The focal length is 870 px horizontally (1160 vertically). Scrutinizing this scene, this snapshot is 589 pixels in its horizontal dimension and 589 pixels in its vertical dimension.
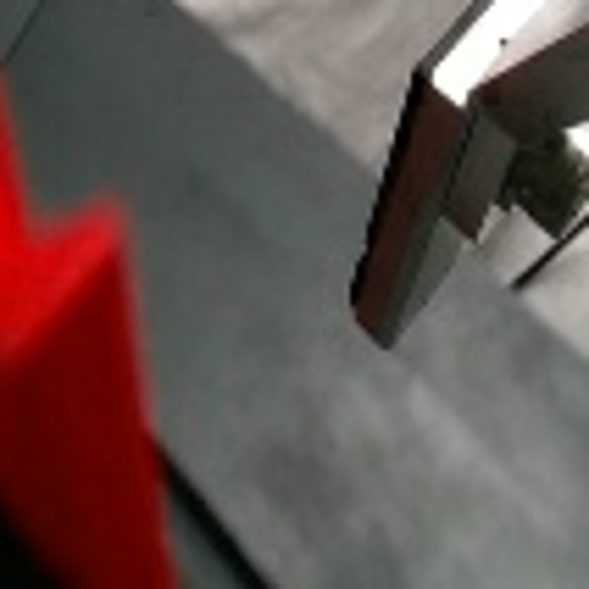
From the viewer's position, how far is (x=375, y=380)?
0.450 meters

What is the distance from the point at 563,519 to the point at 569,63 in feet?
1.153

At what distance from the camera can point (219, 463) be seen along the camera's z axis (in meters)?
0.410

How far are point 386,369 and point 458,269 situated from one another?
72 mm

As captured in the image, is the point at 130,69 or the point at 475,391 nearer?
the point at 475,391

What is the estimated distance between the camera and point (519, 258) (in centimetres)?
60.4

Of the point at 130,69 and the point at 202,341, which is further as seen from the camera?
the point at 130,69

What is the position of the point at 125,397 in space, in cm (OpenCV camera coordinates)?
(-2.8, 1.3, 14.0)

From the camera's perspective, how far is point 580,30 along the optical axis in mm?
100

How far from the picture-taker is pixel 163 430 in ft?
1.355

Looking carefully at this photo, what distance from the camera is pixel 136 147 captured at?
508 mm

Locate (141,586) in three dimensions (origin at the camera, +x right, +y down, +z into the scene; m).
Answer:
(-0.027, 0.039, 0.154)

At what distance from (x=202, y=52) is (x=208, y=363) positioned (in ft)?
0.628

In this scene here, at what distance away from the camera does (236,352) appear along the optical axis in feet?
1.458

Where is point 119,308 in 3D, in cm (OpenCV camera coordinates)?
(-2.6, 0.2, 13.0)

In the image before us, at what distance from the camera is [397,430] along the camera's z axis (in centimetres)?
43.6

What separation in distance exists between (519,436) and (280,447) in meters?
0.116

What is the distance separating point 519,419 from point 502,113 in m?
0.359

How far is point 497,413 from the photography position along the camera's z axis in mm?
453

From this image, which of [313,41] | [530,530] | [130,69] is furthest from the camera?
[313,41]

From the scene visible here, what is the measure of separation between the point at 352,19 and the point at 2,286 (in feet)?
1.769

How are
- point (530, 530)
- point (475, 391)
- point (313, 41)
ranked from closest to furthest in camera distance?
point (530, 530), point (475, 391), point (313, 41)
